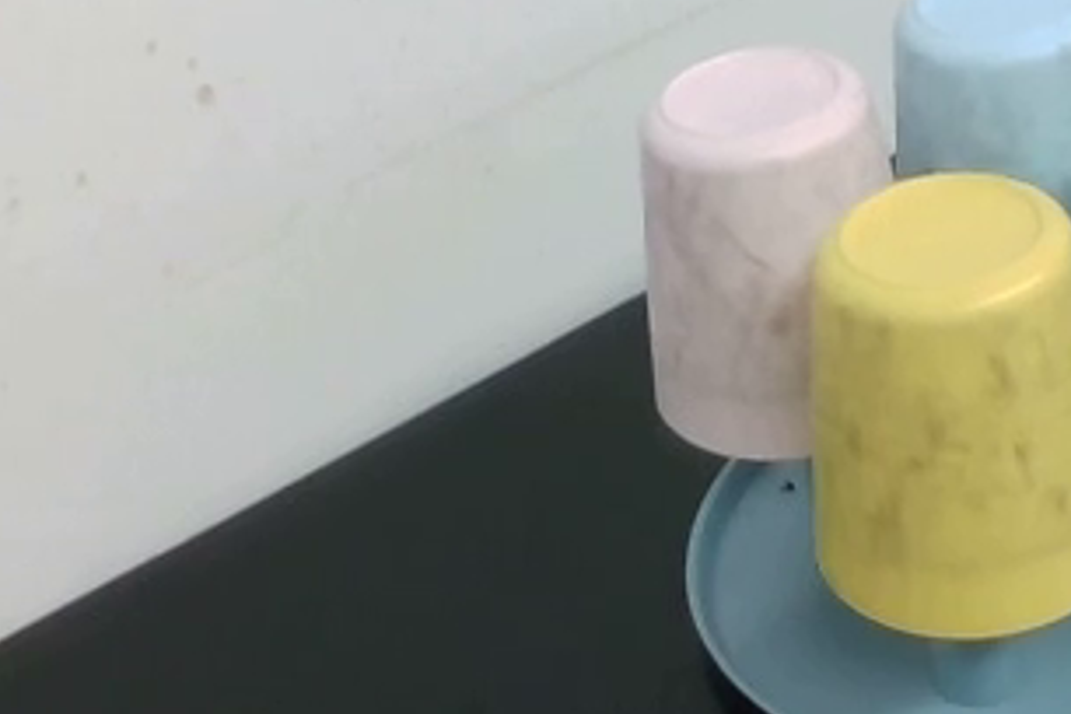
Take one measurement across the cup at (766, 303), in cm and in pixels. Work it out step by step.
Actual size ≈ 10.5 cm
Edges: (766, 50), (766, 460)
Apparent size = 460 − 50 = 410 px
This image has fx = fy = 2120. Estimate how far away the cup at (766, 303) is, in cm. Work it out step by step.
Distance = focal length × actual size ÷ apparent size = 2120 × 10.5 ÷ 410 = 54.3 cm
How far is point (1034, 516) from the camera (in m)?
0.483
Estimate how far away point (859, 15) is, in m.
0.737
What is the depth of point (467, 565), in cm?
63.2
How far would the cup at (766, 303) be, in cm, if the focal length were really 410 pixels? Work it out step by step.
Distance = focal length × actual size ÷ apparent size = 410 × 10.5 ÷ 410 = 10.5 cm
